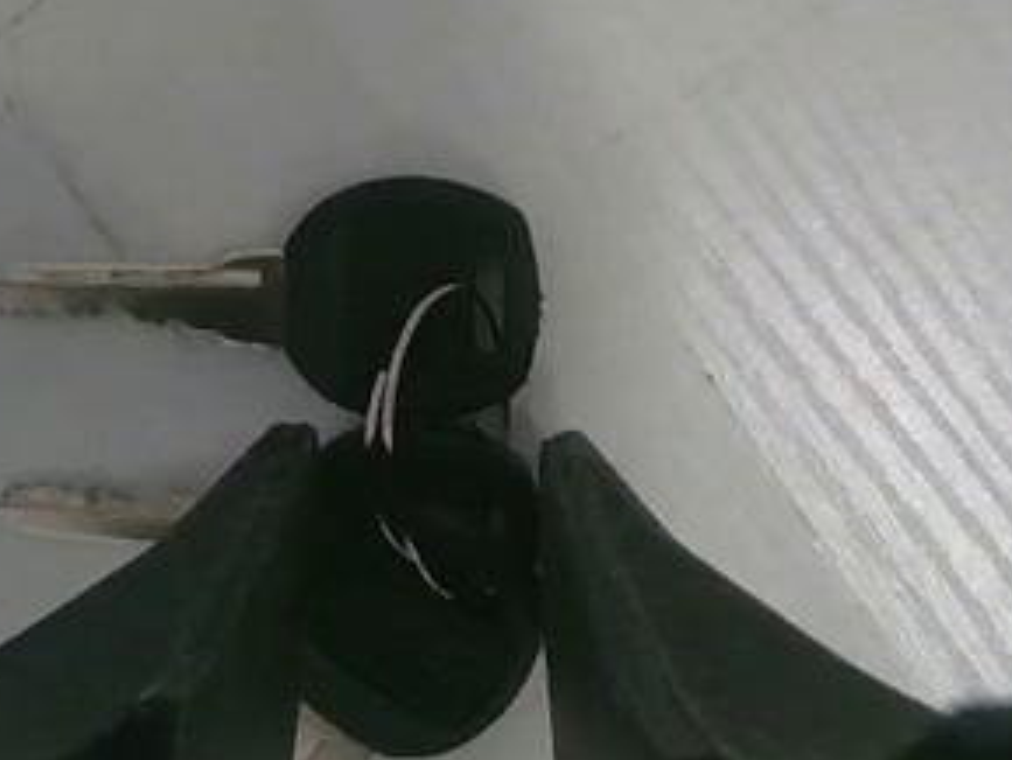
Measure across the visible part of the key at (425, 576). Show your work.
Physical size ≈ 3.4 cm
Edges: (417, 755), (432, 429)
Size in pixels = √((432 − 417)² + (755 − 429)²) = 326 px
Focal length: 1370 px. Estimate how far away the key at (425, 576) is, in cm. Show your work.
Depth = focal length × physical size ÷ size in pixels = 1370 × 3.4 ÷ 326 = 14.3 cm
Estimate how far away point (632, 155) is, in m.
0.148
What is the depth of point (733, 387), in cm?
15.0
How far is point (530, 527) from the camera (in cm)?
14.1
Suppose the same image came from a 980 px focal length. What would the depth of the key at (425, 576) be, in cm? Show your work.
Depth = focal length × physical size ÷ size in pixels = 980 × 3.4 ÷ 326 = 10.2 cm
